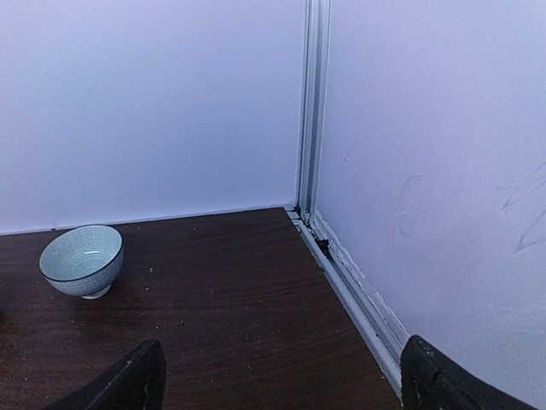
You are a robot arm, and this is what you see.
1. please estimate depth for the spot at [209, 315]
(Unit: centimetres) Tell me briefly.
From the viewpoint of this photo, the spot at [209, 315] is 29.1 centimetres away.
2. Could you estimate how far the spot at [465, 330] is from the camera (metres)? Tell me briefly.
The distance between the lens and the spot at [465, 330] is 0.209 metres.
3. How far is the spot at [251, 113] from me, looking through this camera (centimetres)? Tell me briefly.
From the lens, the spot at [251, 113] is about 46.4 centimetres away.
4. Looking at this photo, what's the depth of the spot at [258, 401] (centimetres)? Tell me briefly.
The spot at [258, 401] lies at roughly 20.5 centimetres from the camera.
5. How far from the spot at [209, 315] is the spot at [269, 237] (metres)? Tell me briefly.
From the spot at [269, 237] to the spot at [209, 315] it is 0.166 metres.
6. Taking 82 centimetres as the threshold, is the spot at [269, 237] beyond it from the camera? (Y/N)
N
